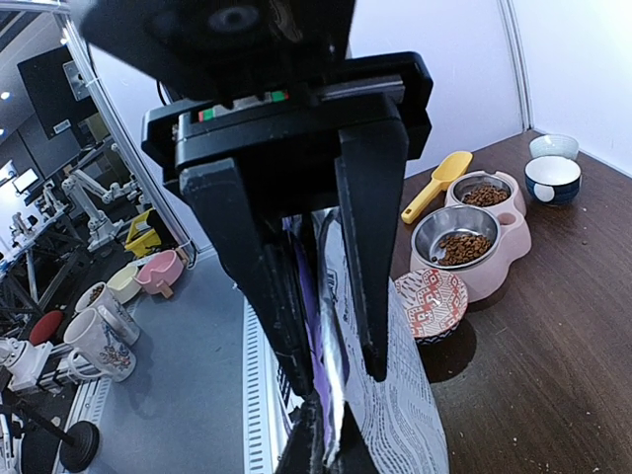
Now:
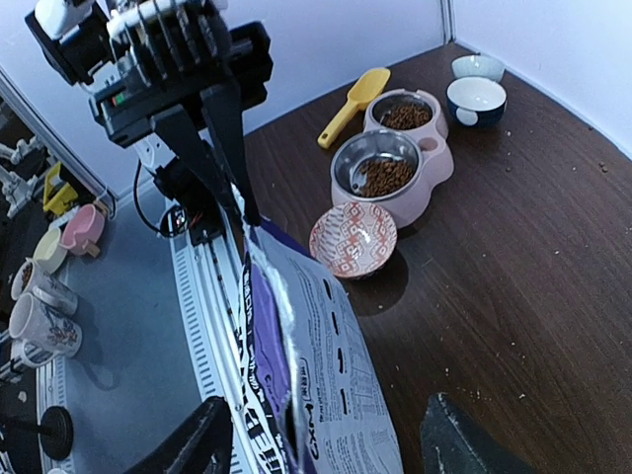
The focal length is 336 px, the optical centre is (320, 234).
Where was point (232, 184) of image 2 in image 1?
moved
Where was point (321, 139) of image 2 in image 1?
[404, 214]
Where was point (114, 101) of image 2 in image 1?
moved
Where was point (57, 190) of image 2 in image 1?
[142, 234]
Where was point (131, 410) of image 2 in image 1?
[165, 442]
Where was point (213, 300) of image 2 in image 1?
hidden
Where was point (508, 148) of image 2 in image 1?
[583, 223]
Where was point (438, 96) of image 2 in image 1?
[517, 176]
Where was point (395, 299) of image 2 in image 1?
[465, 366]
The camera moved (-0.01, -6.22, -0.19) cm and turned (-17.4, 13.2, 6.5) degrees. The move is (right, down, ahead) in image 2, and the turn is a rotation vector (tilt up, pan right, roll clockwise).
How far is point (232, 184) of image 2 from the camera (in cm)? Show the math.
Same point in image 1: it moved, so can't triangulate
Estimated depth ~ 16.9 cm
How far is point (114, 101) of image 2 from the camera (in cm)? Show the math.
Same point in image 1: it moved, so can't triangulate
Estimated depth ~ 13.7 cm
